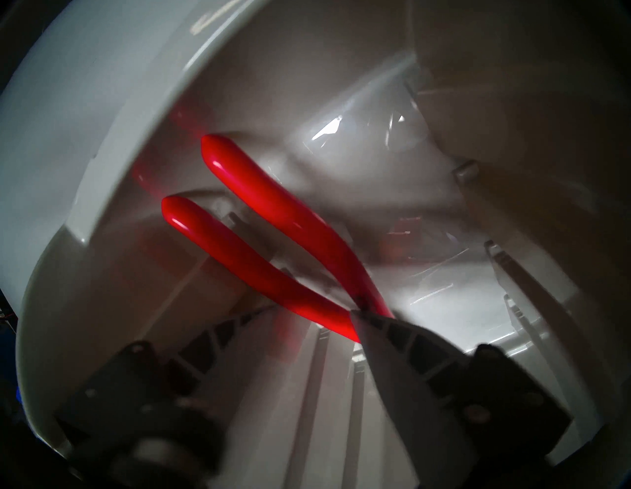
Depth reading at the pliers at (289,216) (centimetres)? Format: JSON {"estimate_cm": 9.2}
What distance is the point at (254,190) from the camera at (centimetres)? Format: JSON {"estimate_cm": 8.8}
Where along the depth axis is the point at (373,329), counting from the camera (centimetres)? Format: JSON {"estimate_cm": 9.5}
